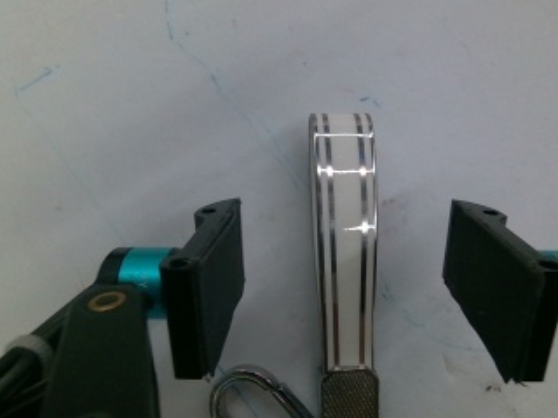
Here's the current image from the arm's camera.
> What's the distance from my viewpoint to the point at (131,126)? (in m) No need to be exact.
Approx. 0.12 meters.
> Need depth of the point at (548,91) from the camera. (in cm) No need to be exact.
Approx. 13 centimeters.
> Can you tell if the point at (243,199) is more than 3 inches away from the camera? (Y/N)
Y.
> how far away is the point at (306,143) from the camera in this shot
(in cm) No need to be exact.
Approx. 12 centimeters.
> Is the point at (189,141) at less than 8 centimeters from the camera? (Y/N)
N.
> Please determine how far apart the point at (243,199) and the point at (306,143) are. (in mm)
Approx. 27 millimeters.
